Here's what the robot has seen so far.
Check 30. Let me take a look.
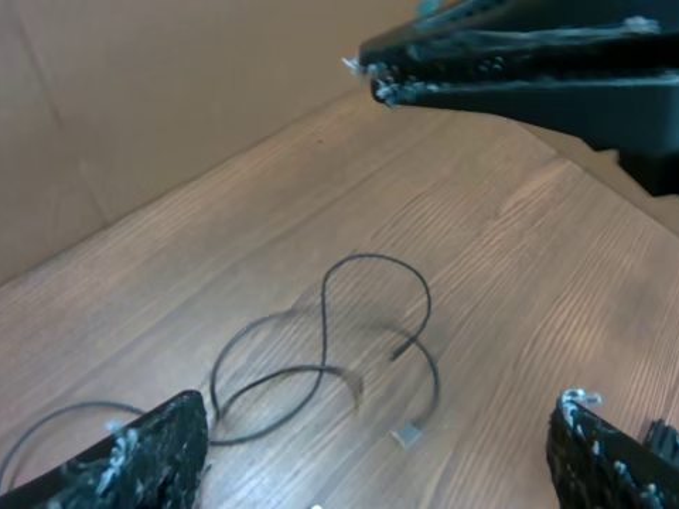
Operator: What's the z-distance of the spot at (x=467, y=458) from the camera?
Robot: 0.557 metres.
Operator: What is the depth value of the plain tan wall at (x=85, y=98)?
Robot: 0.522 metres.
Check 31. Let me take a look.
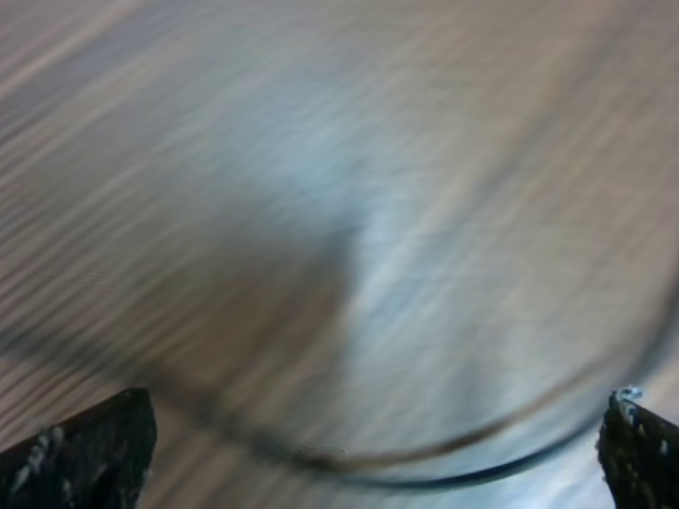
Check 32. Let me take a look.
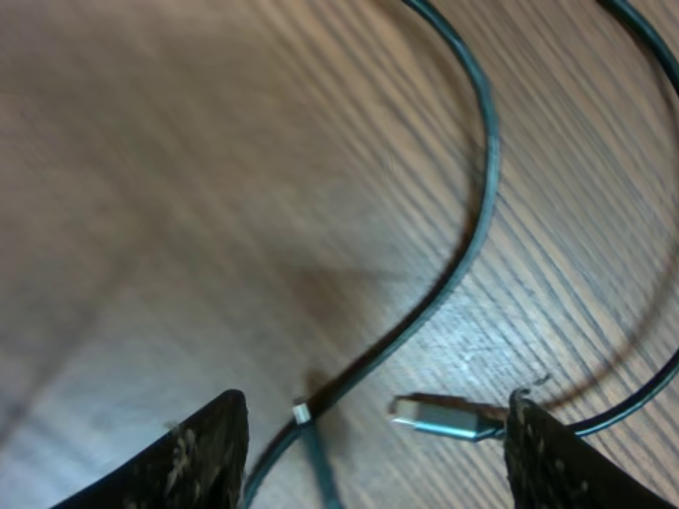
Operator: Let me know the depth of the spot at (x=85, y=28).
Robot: 0.152 metres.
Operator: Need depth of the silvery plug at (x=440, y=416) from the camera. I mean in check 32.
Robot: 0.160 metres.
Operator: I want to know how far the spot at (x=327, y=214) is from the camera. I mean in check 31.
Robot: 0.155 metres.
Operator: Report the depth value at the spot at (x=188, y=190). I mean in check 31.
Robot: 0.151 metres.
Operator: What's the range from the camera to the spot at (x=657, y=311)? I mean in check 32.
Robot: 0.170 metres.
